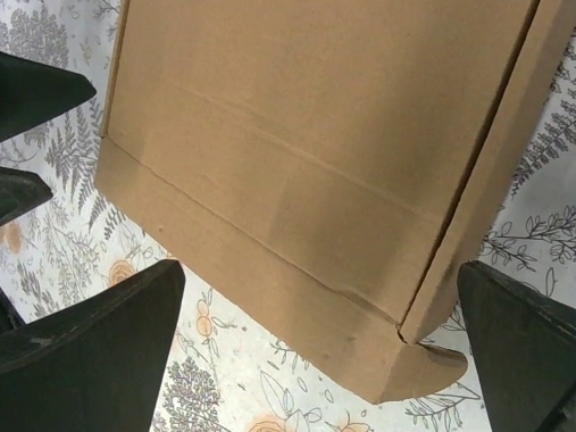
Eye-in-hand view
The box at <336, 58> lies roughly 0.07m from the fingertips.
